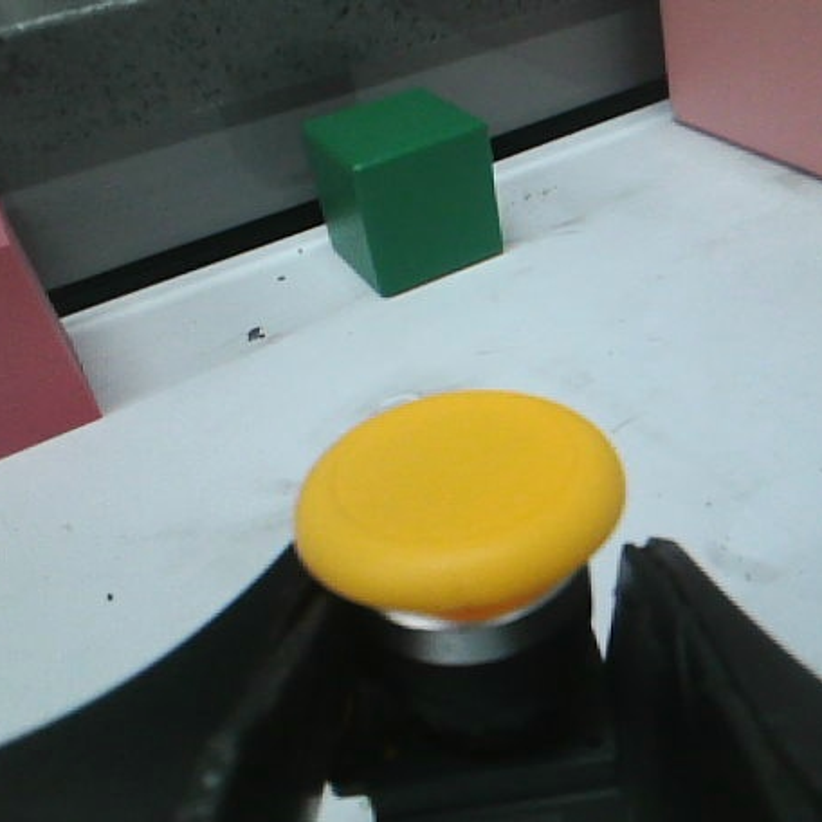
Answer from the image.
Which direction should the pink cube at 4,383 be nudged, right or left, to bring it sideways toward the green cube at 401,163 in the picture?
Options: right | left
right
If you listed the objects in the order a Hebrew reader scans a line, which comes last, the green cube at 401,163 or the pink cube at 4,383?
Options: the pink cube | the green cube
the pink cube
